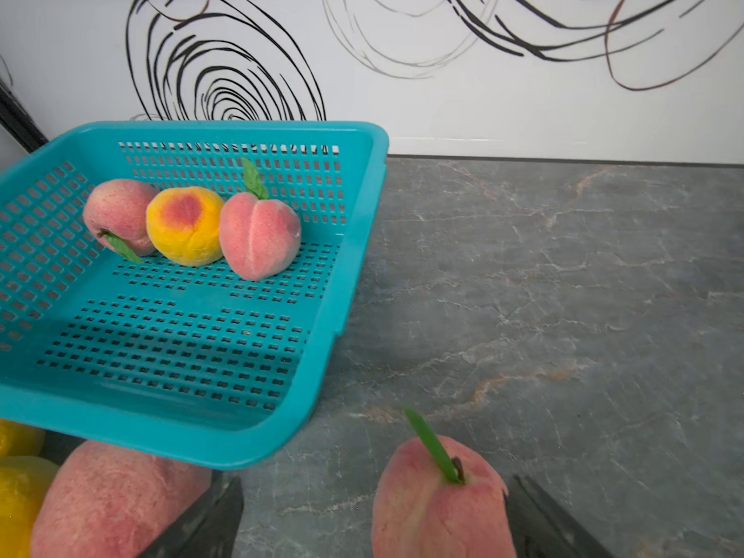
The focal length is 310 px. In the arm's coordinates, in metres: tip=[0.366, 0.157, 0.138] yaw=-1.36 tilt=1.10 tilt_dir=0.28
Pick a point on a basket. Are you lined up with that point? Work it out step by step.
Basket: at (367, 193)
Going straight down, the gripper lands at: (394, 482)
Offset right in the picture ≈ -0.013 m
Offset up in the picture ≈ 0.159 m
Picture right, in the arm's axes = (cos(yaw), sin(yaw)) = (cos(-1.36), sin(-1.36)) = (0.209, -0.978)
Picture up, in the arm's axes = (-sin(yaw), cos(yaw)) = (0.978, 0.209)
Move = offset right × picture right + offset up × picture up = -0.013 × (0.209, -0.978) + 0.159 × (0.978, 0.209) = (0.153, 0.046) m
Goal = tip + move = (0.366, 0.157) + (0.153, 0.046) = (0.519, 0.203) m
Length of the move = √(0.153² + 0.046²) = 0.160 m
Lined up (within 0.02 m)? 0.160 ≥ 0.02, so no
